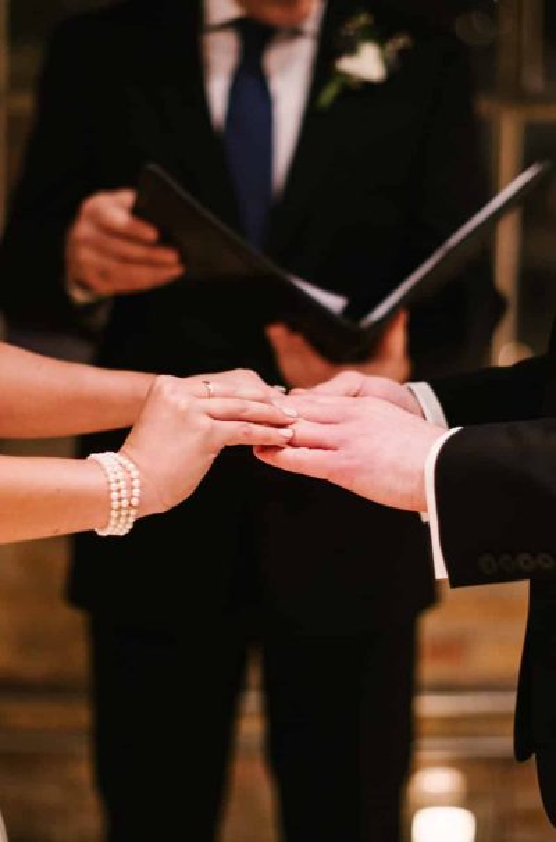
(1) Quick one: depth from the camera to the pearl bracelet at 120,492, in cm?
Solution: I'd estimate 155.1 centimeters.
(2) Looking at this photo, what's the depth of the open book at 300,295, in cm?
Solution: It's roughly 190.2 centimeters from the lens.
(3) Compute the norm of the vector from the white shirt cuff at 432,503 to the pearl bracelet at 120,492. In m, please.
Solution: About 0.237 meters.
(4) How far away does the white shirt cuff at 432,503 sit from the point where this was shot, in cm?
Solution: Estimated at 156.9 centimeters.
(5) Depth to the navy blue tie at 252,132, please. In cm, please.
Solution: Roughly 199.8 centimeters.
